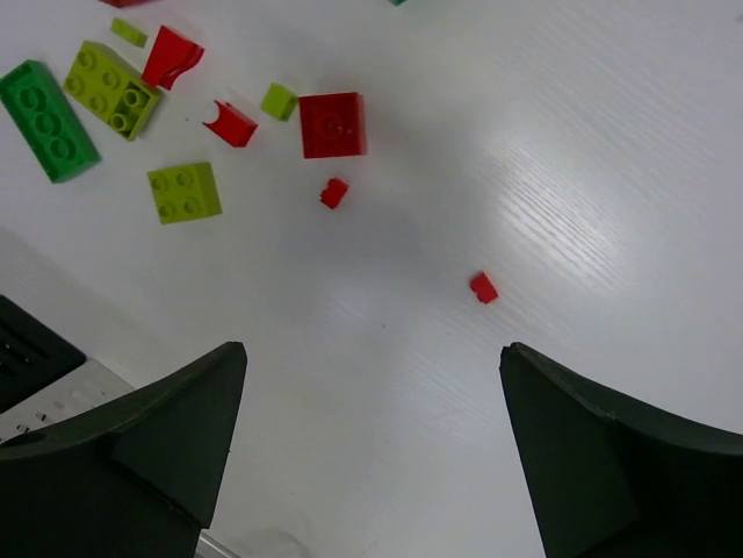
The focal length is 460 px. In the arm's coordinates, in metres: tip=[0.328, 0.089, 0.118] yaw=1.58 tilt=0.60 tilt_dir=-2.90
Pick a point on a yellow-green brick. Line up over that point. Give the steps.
Yellow-green brick: at (184, 191)
Spot straight below the gripper: (407, 261)
Offset right in the picture ≈ -0.129 m
Offset up in the picture ≈ 0.042 m
Picture right, in the arm's axes = (cos(yaw), sin(yaw)) = (cos(1.58), sin(1.58)) = (-0.009, 1.000)
Picture up, in the arm's axes = (-sin(yaw), cos(yaw)) = (-1.000, -0.009)
Move = offset right · picture right + offset up · picture up = -0.129 · (-0.009, 1.000) + 0.042 · (-1.000, -0.009) = (-0.041, -0.129) m
New position = tip + move = (0.328, 0.089) + (-0.041, -0.129) = (0.287, -0.040) m
Length of the move = √((-0.041)² + (-0.129)²) = 0.135 m
Lined up to begin with (within 0.02 m)? 0.135 ≥ 0.02, so no
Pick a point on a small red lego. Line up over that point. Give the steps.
Small red lego: at (333, 133)
Spot straight below the gripper: (407, 261)
Offset right in the picture ≈ -0.038 m
Offset up in the picture ≈ 0.073 m
Picture right, in the arm's axes = (cos(yaw), sin(yaw)) = (cos(1.58), sin(1.58)) = (-0.009, 1.000)
Picture up, in the arm's axes = (-sin(yaw), cos(yaw)) = (-1.000, -0.009)
Move = offset right · picture right + offset up · picture up = -0.038 · (-0.009, 1.000) + 0.073 · (-1.000, -0.009) = (-0.073, -0.039) m
New position = tip + move = (0.328, 0.089) + (-0.073, -0.039) = (0.255, 0.050) m
Length of the move = √((-0.073)² + (-0.039)²) = 0.083 m
Lined up to begin with (within 0.02 m)? 0.083 ≥ 0.02, so no
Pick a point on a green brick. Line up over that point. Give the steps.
Green brick: at (37, 105)
Spot straight below the gripper: (407, 261)
Offset right in the picture ≈ -0.221 m
Offset up in the picture ≈ 0.092 m
Picture right, in the arm's axes = (cos(yaw), sin(yaw)) = (cos(1.58), sin(1.58)) = (-0.009, 1.000)
Picture up, in the arm's axes = (-sin(yaw), cos(yaw)) = (-1.000, -0.009)
Move = offset right · picture right + offset up · picture up = -0.221 · (-0.009, 1.000) + 0.092 · (-1.000, -0.009) = (-0.090, -0.222) m
New position = tip + move = (0.328, 0.089) + (-0.090, -0.222) = (0.238, -0.133) m
Length of the move = √((-0.090)² + (-0.222)²) = 0.240 m
Lined up to begin with (within 0.02 m)? 0.240 ≥ 0.02, so no
